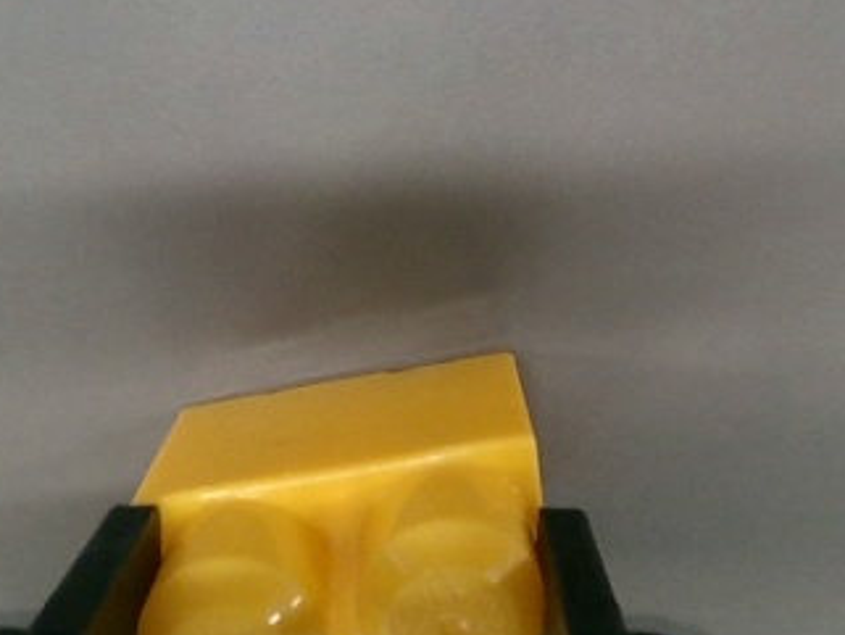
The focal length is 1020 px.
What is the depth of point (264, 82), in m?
0.18
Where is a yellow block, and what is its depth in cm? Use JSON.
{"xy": [359, 509], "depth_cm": 15.4}
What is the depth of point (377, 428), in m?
0.17
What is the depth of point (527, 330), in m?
0.19
